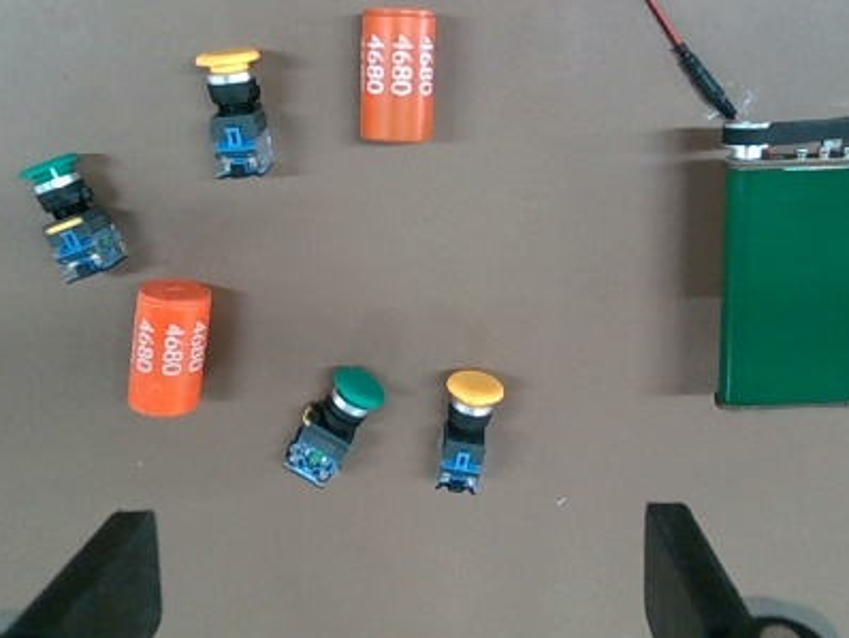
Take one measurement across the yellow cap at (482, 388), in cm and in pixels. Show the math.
True size ≈ 3.6 cm
Opposite edges: (449, 388), (502, 388)
Size in pixels = 502 - 449 = 53 px
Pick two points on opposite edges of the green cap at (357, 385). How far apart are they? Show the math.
True size ≈ 3.8 cm
Opposite edges: (339, 367), (378, 406)
Size in pixels = sqrt((378 - 339)^2 + (406 - 367)^2) = 55 px
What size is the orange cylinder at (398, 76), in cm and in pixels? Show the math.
True size ≈ 7.8 cm
Opposite edges: (398, 9), (398, 141)
Size in pixels = 141 - 9 = 132 px
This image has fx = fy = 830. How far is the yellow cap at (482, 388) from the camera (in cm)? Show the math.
Distance = focal length * true size / size in pixels = 830 * 3.6 / 53 = 56.4 cm
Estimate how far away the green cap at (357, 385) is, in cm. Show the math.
Distance = focal length * true size / size in pixels = 830 * 3.8 / 55 = 57.3 cm
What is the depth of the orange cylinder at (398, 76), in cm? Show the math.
Distance = focal length * true size / size in pixels = 830 * 7.8 / 132 = 49.0 cm
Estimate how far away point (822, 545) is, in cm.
61.4
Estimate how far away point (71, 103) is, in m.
0.536
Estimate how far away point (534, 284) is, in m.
0.568
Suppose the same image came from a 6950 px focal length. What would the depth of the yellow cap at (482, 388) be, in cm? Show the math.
Distance = focal length * true size / size in pixels = 6950 * 3.6 / 53 = 472.1 cm
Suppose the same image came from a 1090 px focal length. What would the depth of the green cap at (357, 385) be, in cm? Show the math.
Distance = focal length * true size / size in pixels = 1090 * 3.8 / 55 = 75.3 cm
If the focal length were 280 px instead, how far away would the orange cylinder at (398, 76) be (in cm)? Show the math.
Distance = focal length * true size / size in pixels = 280 * 7.8 / 132 = 16.5 cm
